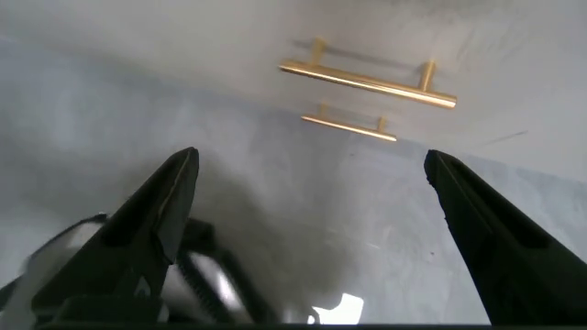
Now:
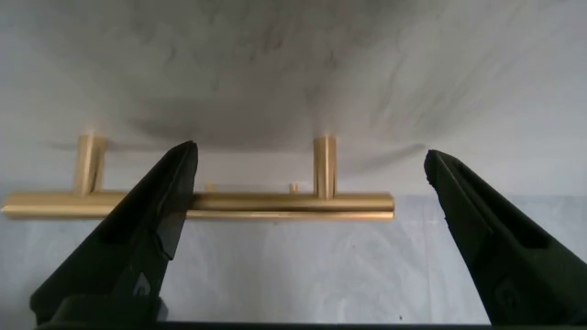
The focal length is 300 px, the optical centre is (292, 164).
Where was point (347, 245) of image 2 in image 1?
[404, 187]
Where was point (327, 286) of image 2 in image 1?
[380, 213]
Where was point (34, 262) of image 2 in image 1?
[180, 141]
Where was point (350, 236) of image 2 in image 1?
[409, 181]
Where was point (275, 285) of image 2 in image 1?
[341, 201]
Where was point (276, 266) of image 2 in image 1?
[345, 187]
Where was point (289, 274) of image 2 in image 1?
[353, 196]
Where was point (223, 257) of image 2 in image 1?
[307, 170]
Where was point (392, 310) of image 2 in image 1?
[427, 245]
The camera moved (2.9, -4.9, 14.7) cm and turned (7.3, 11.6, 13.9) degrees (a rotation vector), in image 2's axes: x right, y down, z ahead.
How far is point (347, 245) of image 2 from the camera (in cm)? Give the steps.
In image 1: (404, 187)
Lens distortion: small
Corrected for the turn = (404, 187) rotated by (-7.3, -11.6, -13.9) degrees = (347, 204)
Shift in y = 204 − 245 = -41 px
Pixels from centre = 204 − 164 = 40 px
Depth = (focal length × move down − pixels from centre × move ahead) / shift = (300 × (-4.9) − 40 × 14.7) / (-41) = (-1470 − 588) / (-41) = -2058 / (-41) = 50.2 cm
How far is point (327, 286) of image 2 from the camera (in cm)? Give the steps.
In image 1: (380, 213)
Lens distortion: small
Corrected for the turn = (380, 213) rotated by (-7.3, -11.6, -13.9) degrees = (332, 235)
Shift in y = 235 − 286 = -51 px
Pixels from centre = 235 − 164 = 71 px
Depth = (focal length × move down − pixels from centre × move ahead) / shift = (300 × (-4.9) − 71 × 14.7) / (-51) = (-1470 − 1043.7) / (-51) = -2513.7 / (-51) = 49.3 cm
